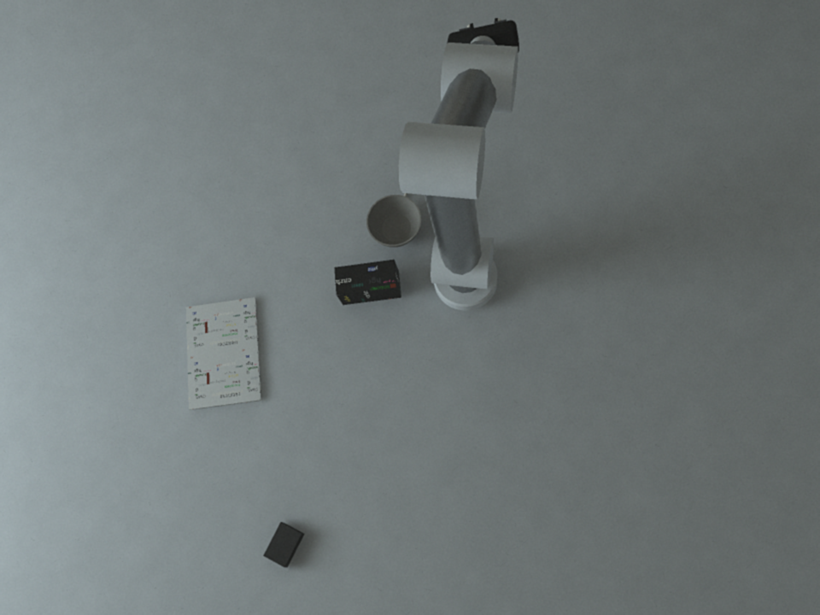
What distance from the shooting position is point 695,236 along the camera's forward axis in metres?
1.737

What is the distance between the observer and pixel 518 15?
1.943 meters

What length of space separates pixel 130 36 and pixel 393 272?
952mm

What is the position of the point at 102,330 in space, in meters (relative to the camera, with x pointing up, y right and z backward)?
(-0.052, -0.676, -1.834)

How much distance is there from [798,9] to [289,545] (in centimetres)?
159.5

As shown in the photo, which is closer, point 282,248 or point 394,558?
point 394,558

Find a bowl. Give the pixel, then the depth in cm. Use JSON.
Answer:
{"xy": [394, 220], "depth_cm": 182.4}

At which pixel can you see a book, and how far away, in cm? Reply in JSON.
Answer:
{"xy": [223, 354], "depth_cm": 177.6}

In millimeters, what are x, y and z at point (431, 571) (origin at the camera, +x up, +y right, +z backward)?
(-509, 42, -1605)

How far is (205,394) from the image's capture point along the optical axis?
5.755 feet

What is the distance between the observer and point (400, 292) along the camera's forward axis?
1.759 metres

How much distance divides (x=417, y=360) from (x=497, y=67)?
66.6 cm

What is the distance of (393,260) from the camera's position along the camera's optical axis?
1.722 m

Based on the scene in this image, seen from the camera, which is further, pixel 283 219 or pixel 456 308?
pixel 283 219

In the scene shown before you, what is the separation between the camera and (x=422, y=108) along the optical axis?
190.2 centimetres

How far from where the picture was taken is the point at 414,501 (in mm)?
1647

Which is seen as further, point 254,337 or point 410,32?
point 410,32

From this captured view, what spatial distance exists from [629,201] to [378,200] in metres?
0.534

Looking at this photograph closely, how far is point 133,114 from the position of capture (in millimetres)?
1990
